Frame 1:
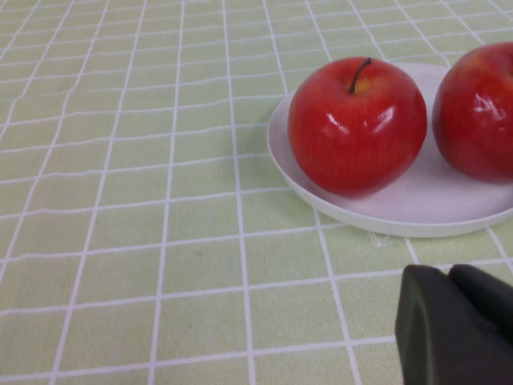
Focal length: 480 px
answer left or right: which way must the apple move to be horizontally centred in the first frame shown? left
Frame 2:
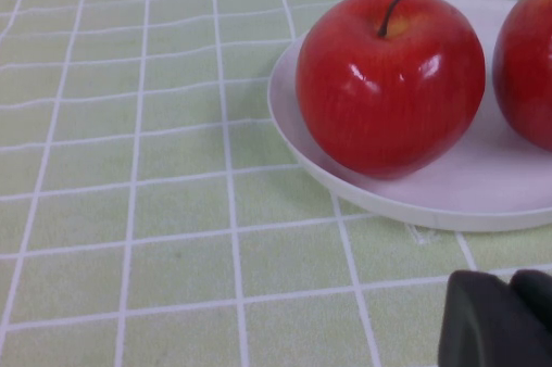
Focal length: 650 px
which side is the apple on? right
